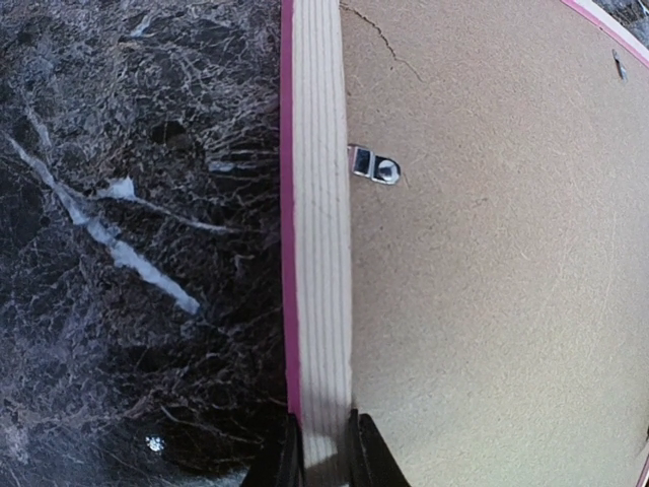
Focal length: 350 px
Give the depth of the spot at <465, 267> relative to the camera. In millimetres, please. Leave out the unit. 109
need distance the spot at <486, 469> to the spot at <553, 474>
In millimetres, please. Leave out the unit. 61
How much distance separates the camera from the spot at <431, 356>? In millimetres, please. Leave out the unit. 107
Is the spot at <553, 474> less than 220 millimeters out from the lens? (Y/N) Y
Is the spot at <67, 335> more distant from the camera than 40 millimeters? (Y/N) Y
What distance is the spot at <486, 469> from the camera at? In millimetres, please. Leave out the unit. 116
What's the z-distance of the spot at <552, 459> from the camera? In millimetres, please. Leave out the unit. 126
